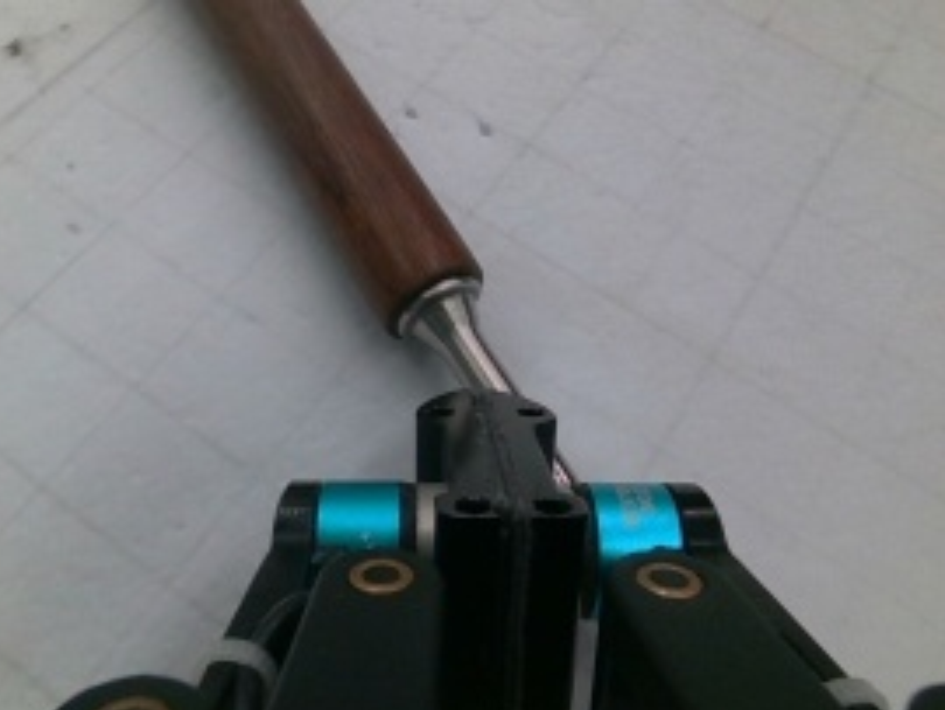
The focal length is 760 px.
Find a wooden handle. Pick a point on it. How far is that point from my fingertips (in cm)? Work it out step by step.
Where the fingertips would meet: pixel (471, 470), depth ≈ 11.4 cm
Wooden handle: pixel (386, 218), depth ≈ 11.3 cm
Ahead = object depth − fingertip depth = 11.3 − 11.4 = -0.1 cm
Right of the fingertips ≈ -1.3 cm
Down from the fingertips ≈ -3.7 cm
Distance = √(ahead² + right² + down²) = √((-0.1)² + (-1.3)² + (-3.7)²) = 3.9 cm
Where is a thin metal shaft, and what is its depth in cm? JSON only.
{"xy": [439, 323], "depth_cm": 10.7}
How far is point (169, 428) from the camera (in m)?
0.114
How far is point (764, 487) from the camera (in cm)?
11.6
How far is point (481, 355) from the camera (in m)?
0.106
